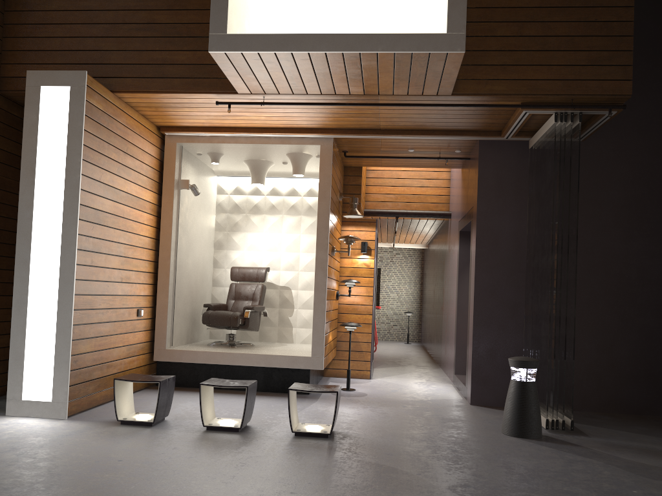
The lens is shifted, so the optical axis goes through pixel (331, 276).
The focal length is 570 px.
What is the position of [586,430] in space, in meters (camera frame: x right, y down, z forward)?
(2.42, 1.46, 5.42)

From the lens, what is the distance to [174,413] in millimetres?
5403

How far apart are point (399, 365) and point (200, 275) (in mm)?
4037

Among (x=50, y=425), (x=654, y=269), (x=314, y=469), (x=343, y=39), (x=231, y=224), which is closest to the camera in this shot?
(x=314, y=469)

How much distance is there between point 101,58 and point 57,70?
1.98 ft

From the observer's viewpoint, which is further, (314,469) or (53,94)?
(53,94)

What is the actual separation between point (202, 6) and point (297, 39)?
64.3 inches

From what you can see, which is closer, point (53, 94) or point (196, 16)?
point (53, 94)

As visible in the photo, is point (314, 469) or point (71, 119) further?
point (71, 119)

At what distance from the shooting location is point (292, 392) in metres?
4.86

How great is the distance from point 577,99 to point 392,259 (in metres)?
10.9

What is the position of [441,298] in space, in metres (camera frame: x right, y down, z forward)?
(2.01, 0.40, 10.42)

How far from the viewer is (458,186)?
8419 mm

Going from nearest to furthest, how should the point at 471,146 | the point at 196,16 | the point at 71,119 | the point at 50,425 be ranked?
1. the point at 50,425
2. the point at 71,119
3. the point at 196,16
4. the point at 471,146

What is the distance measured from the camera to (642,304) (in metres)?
6.37

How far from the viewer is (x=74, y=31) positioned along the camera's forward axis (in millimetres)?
5643

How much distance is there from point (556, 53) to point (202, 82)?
10.8ft

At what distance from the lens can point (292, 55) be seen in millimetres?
4561

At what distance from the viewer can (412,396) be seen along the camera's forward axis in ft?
22.6

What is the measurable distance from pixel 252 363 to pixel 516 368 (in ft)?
9.77

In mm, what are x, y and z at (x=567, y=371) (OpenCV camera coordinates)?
(2247, 902, 5430)

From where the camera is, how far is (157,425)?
4912 millimetres

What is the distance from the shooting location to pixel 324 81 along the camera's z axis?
5.05 meters
